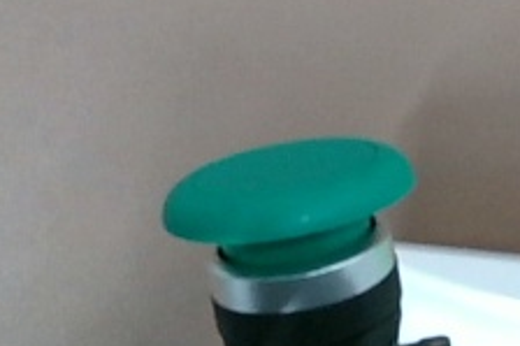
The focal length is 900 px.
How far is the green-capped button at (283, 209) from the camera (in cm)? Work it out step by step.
Physical size: about 3.8 cm
Edges: (170, 232), (414, 183)
Size in pixels = sqrt((414 - 170)^2 + (232 - 183)^2) = 249 px
Depth = focal length * physical size / size in pixels = 900 * 3.8 / 249 = 13.7 cm
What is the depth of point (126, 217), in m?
0.46
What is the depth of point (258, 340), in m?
0.13
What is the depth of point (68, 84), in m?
0.43
